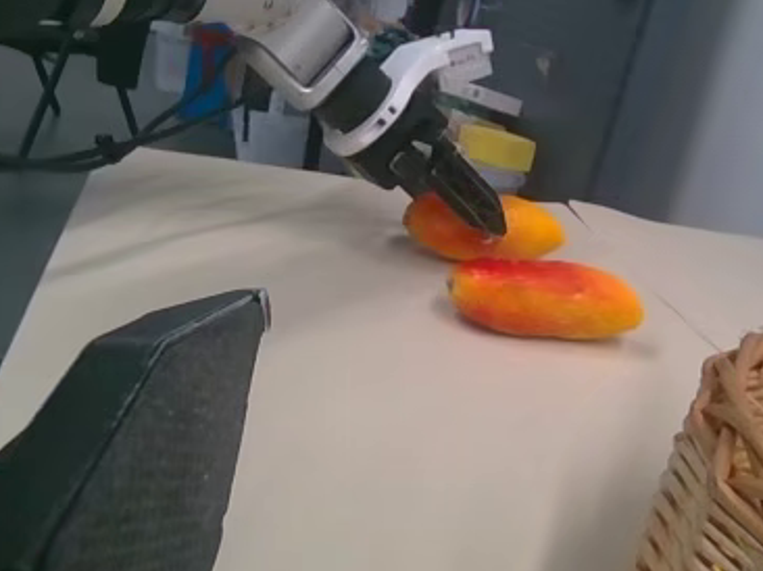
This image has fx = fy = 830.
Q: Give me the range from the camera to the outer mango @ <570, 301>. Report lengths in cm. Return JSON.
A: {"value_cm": 45}
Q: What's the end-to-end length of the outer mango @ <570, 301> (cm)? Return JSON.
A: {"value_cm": 11}
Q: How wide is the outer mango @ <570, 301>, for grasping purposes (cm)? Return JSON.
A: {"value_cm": 4}
